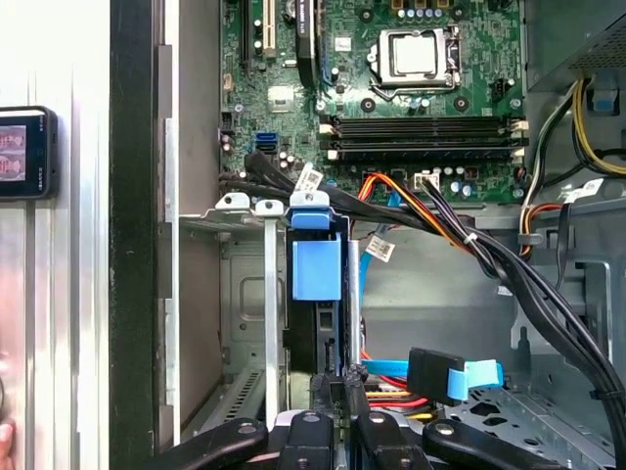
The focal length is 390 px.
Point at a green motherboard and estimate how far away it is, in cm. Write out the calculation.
Location: (266, 98)
Edge pixels: (222, 101), (522, 101)
Size in the image = 522 - 222 = 300 px
Actual size ≈ 24.2 cm
Depth = focal length * actual size / size in the image = 390 * 24.2 / 300 = 31.5 cm
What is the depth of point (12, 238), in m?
0.335
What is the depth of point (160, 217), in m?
0.160
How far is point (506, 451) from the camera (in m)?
0.096
